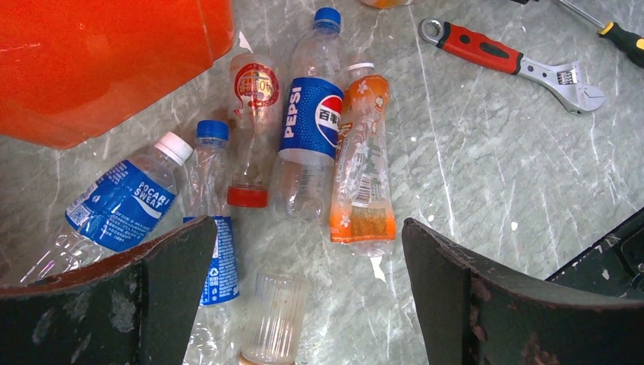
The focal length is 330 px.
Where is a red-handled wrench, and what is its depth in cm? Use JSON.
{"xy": [465, 43], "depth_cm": 40.2}
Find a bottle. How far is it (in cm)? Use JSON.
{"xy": [302, 170], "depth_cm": 31.2}
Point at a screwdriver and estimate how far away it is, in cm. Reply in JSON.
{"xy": [629, 42], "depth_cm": 43.3}
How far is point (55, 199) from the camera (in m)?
0.327
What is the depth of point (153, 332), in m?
0.095
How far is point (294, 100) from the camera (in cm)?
32.6
